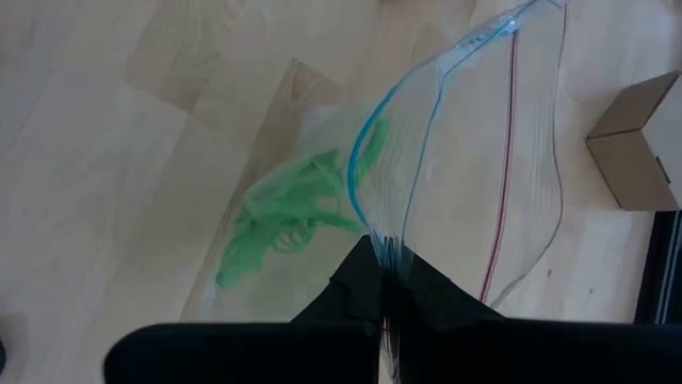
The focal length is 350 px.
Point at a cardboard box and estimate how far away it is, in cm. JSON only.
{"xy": [635, 134], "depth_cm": 33.0}
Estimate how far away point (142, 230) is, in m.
0.203
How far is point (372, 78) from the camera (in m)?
0.268
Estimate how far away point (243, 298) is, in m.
0.225
